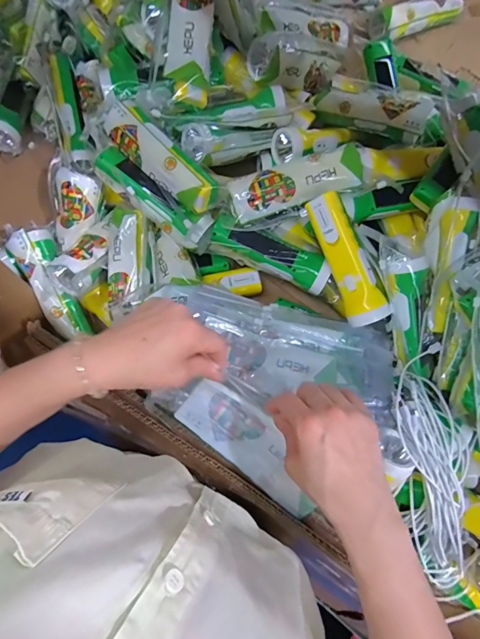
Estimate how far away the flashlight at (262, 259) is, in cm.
51.1
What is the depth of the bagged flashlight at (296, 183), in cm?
49.6
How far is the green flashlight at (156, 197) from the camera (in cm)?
49.4
